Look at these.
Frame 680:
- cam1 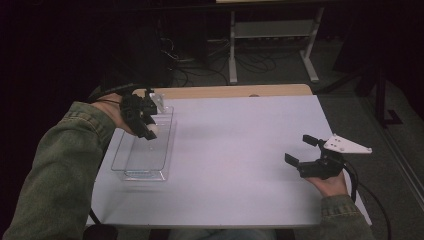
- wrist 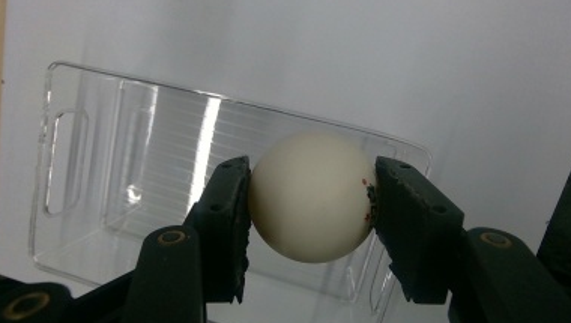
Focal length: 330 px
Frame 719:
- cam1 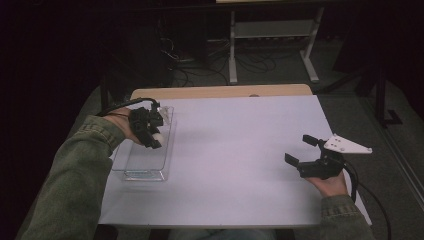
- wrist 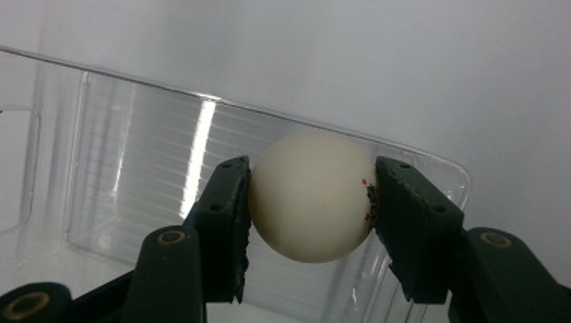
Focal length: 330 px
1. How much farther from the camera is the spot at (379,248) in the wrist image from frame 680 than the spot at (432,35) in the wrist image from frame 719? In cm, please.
8.1 centimetres.
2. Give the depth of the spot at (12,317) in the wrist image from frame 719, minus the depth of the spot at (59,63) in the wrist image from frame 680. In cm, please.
-25.4 centimetres.
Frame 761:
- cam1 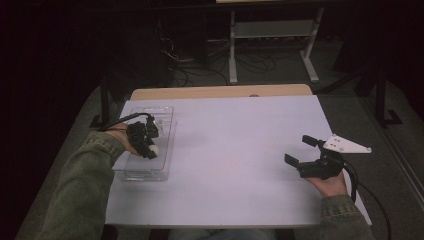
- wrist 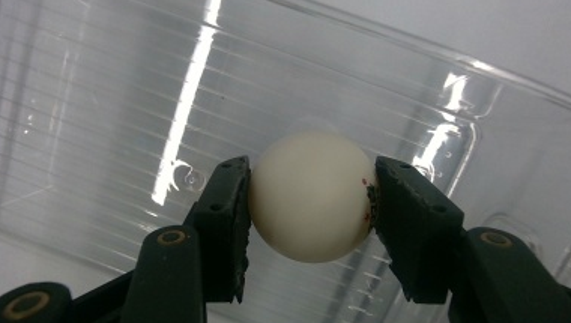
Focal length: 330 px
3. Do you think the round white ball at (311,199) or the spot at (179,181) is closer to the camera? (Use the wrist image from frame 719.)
The round white ball at (311,199).
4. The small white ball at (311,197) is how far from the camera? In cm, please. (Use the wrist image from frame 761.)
Around 7.7 centimetres.
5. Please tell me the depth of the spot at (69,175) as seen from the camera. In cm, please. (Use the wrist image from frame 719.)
Around 26.5 centimetres.
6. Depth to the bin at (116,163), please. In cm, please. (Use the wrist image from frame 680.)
Around 31.2 centimetres.
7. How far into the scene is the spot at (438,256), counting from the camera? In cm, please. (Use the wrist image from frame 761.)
Around 6.5 centimetres.
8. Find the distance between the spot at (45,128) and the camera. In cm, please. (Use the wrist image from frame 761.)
Around 18.1 centimetres.
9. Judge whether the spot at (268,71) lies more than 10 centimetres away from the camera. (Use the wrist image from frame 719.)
Yes.
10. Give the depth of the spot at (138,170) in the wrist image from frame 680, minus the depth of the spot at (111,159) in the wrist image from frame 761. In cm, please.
12.9 centimetres.
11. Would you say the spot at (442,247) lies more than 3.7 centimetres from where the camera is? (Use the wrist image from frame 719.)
Yes.
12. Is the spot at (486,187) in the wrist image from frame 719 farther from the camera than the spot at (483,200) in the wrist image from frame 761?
Yes.
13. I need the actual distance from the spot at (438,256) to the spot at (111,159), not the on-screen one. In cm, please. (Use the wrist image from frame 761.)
Around 17.3 centimetres.
